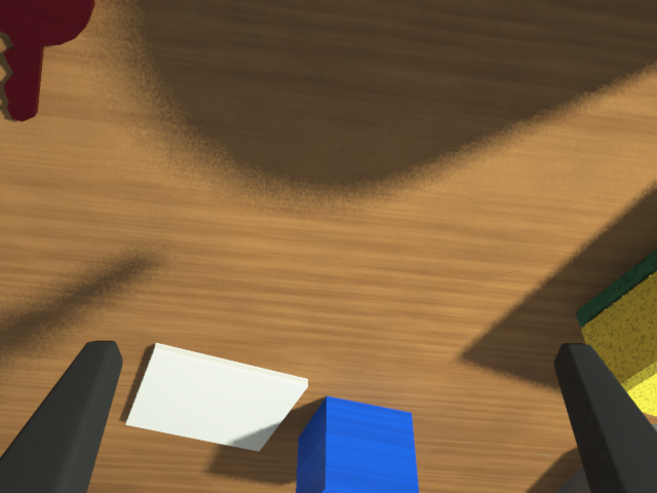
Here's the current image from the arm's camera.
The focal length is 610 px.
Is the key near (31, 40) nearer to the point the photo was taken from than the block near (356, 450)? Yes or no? Yes
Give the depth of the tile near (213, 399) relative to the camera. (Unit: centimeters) 25cm
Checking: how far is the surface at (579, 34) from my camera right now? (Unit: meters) 0.14m
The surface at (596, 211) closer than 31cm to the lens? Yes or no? Yes
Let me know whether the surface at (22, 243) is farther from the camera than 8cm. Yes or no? Yes
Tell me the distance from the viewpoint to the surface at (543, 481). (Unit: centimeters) 31cm
